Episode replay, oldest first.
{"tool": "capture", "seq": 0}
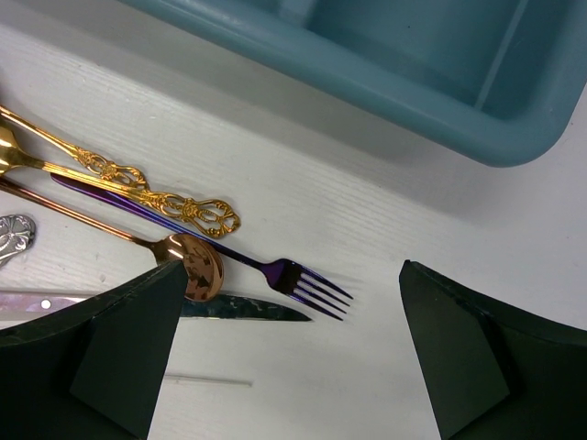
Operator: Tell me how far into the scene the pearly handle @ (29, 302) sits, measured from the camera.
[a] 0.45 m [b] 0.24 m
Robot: [b] 0.24 m
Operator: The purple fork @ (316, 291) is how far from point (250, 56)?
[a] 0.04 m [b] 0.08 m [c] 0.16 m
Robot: [c] 0.16 m
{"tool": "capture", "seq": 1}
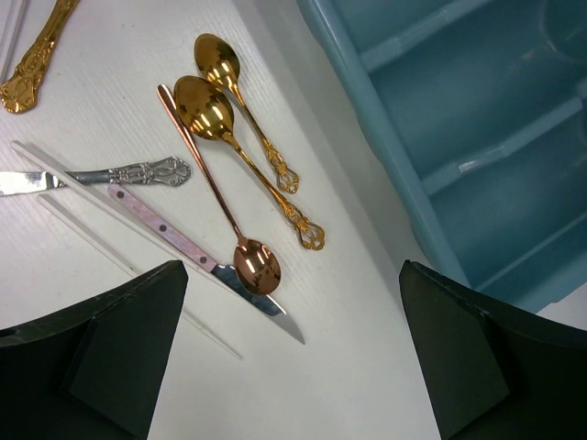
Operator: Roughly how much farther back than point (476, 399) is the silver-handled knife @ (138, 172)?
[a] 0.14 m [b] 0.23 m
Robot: [b] 0.23 m
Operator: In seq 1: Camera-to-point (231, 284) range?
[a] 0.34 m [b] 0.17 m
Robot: [a] 0.34 m
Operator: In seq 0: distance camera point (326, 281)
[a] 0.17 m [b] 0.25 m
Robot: [b] 0.25 m
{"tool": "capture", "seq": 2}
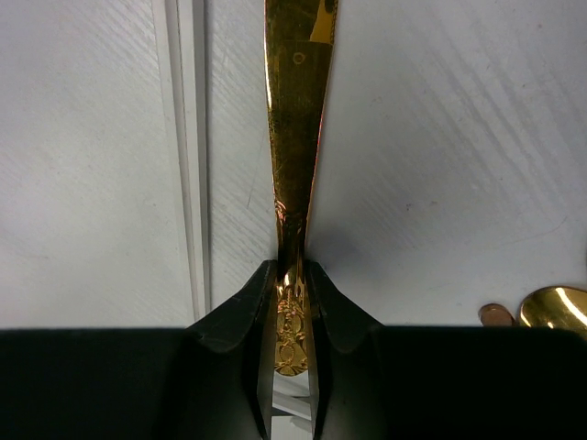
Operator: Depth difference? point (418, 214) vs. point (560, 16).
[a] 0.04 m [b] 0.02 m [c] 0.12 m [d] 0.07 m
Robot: [a] 0.04 m
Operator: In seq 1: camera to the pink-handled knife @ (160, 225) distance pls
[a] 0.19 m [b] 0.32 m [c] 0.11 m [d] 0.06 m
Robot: [b] 0.32 m
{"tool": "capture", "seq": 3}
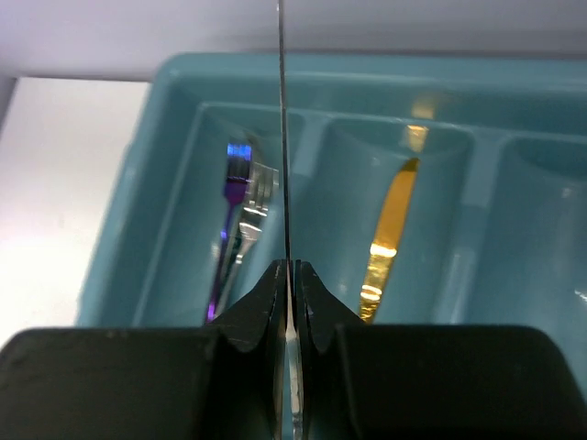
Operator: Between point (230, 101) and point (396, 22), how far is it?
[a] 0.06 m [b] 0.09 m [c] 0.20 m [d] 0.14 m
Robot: [d] 0.14 m
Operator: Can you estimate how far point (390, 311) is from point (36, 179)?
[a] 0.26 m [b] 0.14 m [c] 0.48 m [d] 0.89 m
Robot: [c] 0.48 m
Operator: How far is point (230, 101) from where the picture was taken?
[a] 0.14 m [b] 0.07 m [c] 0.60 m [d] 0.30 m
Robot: [d] 0.30 m
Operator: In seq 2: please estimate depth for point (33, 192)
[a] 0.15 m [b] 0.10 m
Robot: [a] 0.15 m
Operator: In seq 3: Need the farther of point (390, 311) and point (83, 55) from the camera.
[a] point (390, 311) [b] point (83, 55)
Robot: [b] point (83, 55)
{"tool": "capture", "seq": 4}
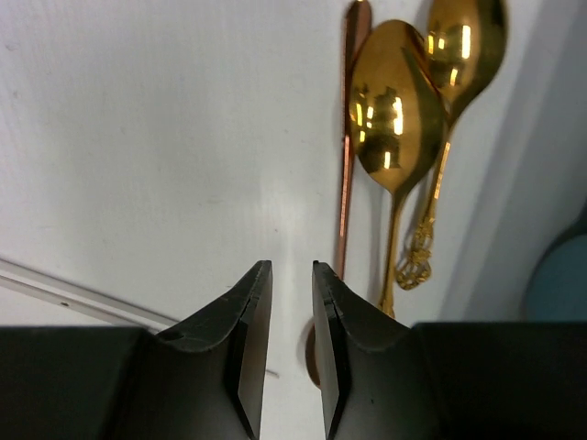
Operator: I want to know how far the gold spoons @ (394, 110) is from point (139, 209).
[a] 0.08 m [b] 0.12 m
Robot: [b] 0.12 m
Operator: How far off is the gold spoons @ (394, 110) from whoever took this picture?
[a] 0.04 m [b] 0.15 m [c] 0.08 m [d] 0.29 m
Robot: [b] 0.15 m
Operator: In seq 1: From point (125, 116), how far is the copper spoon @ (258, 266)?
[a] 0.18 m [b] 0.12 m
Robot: [a] 0.18 m
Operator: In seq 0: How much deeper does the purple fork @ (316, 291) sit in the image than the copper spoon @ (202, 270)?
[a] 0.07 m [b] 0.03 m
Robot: [b] 0.03 m
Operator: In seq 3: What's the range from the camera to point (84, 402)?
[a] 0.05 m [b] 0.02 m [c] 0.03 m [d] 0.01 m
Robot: [c] 0.03 m
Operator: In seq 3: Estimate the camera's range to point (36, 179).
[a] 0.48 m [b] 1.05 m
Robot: [a] 0.48 m
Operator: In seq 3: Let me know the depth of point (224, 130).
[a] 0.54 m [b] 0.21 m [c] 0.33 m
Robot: [c] 0.33 m
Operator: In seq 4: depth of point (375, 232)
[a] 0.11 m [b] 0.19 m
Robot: [b] 0.19 m
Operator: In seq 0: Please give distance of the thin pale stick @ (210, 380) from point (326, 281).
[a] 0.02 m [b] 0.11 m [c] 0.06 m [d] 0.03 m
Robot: [b] 0.11 m
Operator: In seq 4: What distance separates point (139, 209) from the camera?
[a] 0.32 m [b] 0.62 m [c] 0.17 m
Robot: [c] 0.17 m
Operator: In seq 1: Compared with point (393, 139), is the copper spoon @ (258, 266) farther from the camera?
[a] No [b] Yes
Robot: [b] Yes
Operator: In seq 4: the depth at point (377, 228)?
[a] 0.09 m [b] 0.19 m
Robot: [b] 0.19 m
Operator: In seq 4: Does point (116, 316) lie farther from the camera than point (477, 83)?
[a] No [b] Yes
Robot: [b] Yes
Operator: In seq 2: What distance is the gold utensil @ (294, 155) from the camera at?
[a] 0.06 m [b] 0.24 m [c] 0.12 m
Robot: [c] 0.12 m
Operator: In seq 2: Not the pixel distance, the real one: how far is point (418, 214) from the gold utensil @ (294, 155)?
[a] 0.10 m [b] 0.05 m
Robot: [b] 0.05 m
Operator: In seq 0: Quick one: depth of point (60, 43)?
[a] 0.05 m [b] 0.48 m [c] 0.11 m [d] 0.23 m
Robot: [d] 0.23 m
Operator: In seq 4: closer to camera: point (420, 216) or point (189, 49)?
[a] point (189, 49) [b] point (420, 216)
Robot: [a] point (189, 49)
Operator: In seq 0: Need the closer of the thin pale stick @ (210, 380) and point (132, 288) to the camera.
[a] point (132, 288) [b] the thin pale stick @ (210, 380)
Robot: [a] point (132, 288)
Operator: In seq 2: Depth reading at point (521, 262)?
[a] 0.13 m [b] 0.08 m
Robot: [a] 0.13 m
